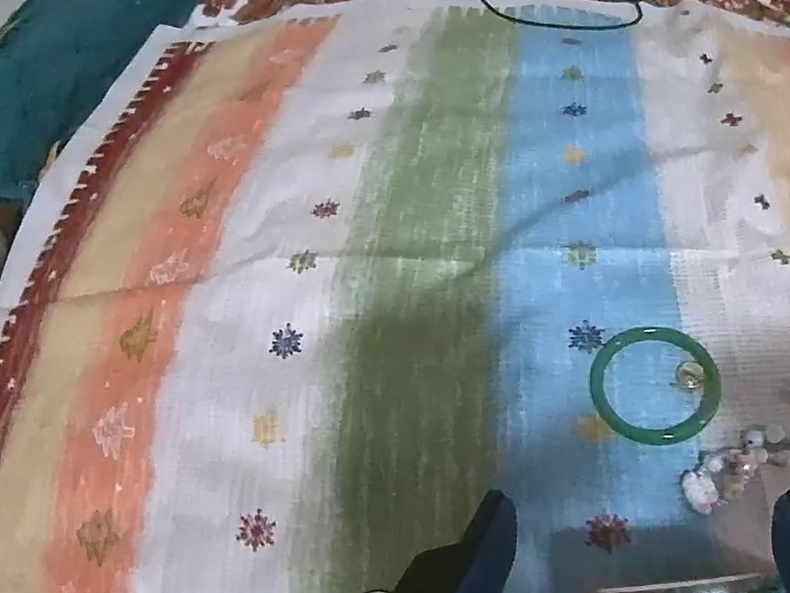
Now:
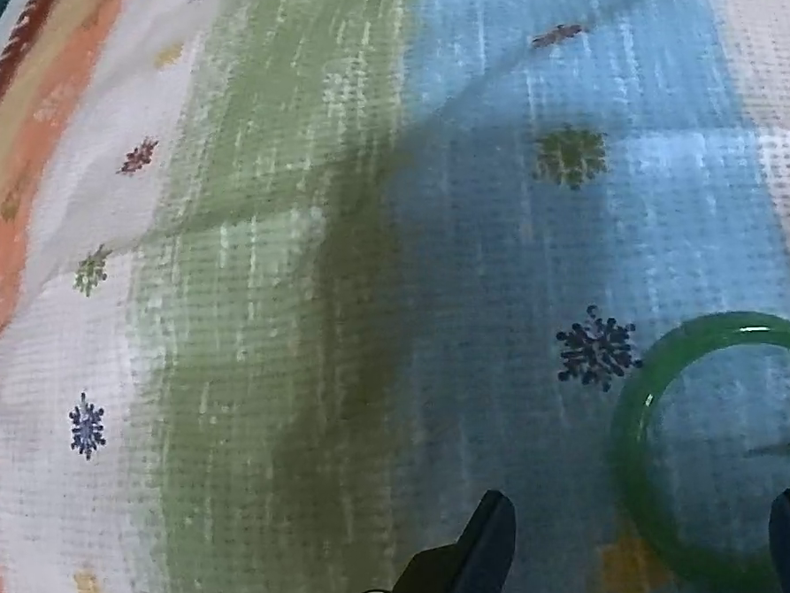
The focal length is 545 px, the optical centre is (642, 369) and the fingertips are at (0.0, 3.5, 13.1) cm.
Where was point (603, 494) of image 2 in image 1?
[584, 394]
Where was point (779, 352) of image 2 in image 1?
[669, 345]
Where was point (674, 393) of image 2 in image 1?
[619, 356]
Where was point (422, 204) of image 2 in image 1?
[510, 268]
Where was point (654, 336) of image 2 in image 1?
[612, 335]
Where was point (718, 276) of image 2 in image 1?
[643, 312]
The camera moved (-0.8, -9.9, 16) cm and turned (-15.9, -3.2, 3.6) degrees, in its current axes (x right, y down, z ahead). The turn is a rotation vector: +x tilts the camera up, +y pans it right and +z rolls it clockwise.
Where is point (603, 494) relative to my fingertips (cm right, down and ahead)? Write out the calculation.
In image 1: (584, 394)
Lens distortion: small
Corrected for the turn = (584, 394) rotated by (15.9, 3.2, -3.6) degrees = (611, 243)
Disparity in y = 243 - 494 = -251 px
Pixels from centre = 243 - 369 = -126 px
Depth = (focal length * move down - pixels from centre * move ahead) / disparity = (545 * (-9.9) - (-126) * 16) / (-251) = (-5395.5 - (-2016)) / (-251) = -3379.5 / (-251) = 13.5 cm
Right of the camera = (x - centre x) * depth / focal length = (603 - 642) * 13.5 / 545 = -1.0 cm
Down from the camera = (y - centre y) * depth / focal length = (494 - 369) * 13.5 / 545 = 3.1 cm
Offset = (right, down, depth) - fingertips = (-1.0, 3.1, 13.5) - (0.0, 3.5, 13.1) = (-1.0, -0.4, 0.4) cm
Would the fingertips close on that exact spot? maybe
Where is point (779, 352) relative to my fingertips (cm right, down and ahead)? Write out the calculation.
In image 1: (669, 345)
Lens distortion: small
Corrected for the turn = (669, 345) rotated by (15.9, 3.2, -3.6) degrees = (695, 184)
Disparity in y = 184 - 352 = -168 px
Pixels from centre = 184 - 369 = -185 px
Depth = (focal length * move down - pixels from centre * move ahead) / disparity = (545 * (-9.9) - (-185) * 16) / (-168) = (-5395.5 - (-2960)) / (-168) = -2435.5 / (-168) = 14.5 cm
Right of the camera = (x - centre x) * depth / focal length = (779 - 642) * 14.5 / 545 = 3.6 cm
Down from the camera = (y - centre y) * depth / focal length = (352 - 369) * 14.5 / 545 = -0.5 cm
Offset = (right, down, depth) - fingertips = (3.6, -0.5, 14.5) - (0.0, 3.5, 13.1) = (3.6, -4.0, 1.4) cm
Would the fingertips close on that exact spot? no
